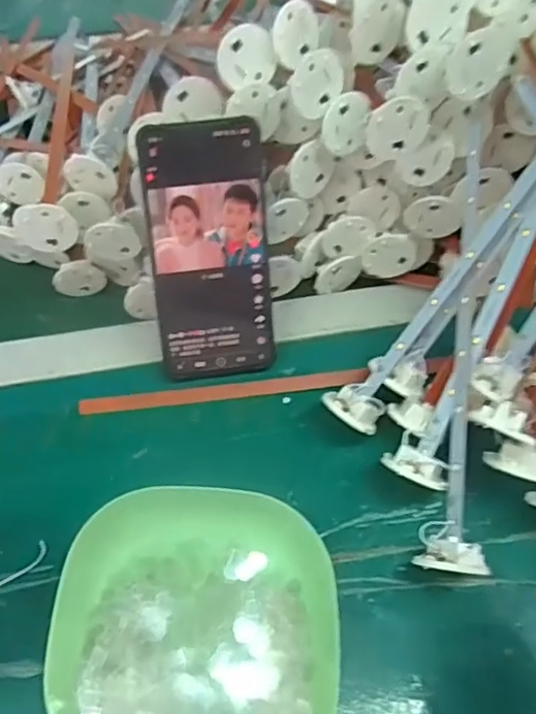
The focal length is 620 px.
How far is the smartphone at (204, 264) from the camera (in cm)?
40.4
